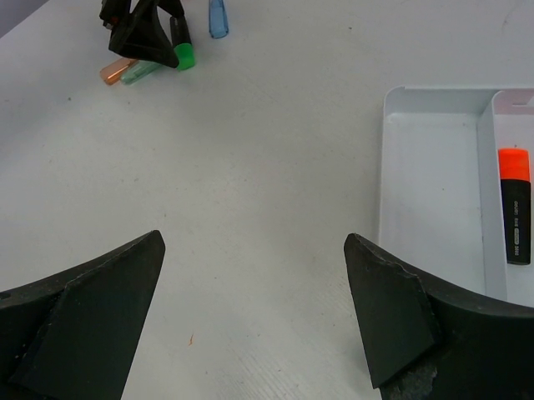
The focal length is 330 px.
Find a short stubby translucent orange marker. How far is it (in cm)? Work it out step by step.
Position in the image: (514, 162)
Edge pixels: (513, 148), (522, 264)
Size in the image = √((522 - 513)² + (264 - 148)²) = 116 px
Physical size ≈ 10.4 cm
Distance = focal length × physical size / size in the image = 330 × 10.4 / 116 = 29.6 cm
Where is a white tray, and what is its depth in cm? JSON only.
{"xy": [444, 133], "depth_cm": 33.3}
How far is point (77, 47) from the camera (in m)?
0.52
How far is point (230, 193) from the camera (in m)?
0.36
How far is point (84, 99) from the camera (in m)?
0.47
